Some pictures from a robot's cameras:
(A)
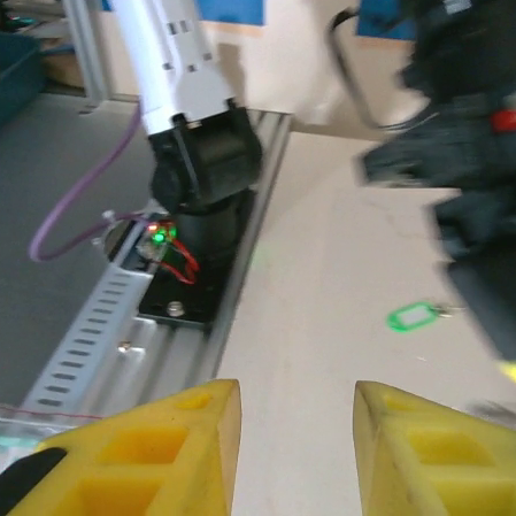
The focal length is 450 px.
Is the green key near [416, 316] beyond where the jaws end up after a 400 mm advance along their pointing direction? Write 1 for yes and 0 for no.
0
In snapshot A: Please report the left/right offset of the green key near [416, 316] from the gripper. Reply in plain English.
Measured left/right from the fingertips, the green key near [416, 316] sits 108 mm right.
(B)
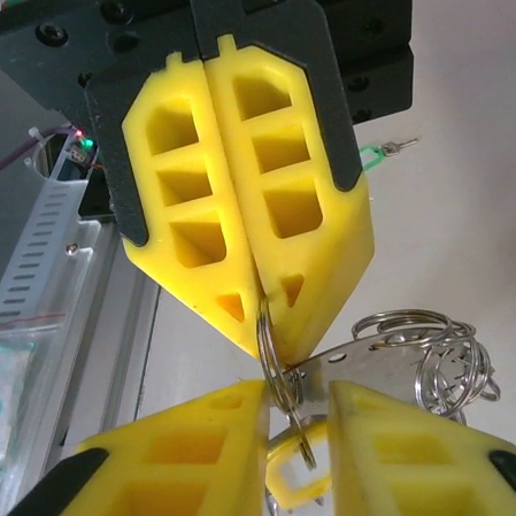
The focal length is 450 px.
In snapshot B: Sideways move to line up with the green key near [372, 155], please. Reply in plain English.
The left/right displacement of the green key near [372, 155] relative to the tool tip is 66 mm right.
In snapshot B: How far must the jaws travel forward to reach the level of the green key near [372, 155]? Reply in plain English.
Depth-wise, along the approach, the green key near [372, 155] lies in front of the fingers by 323 mm.
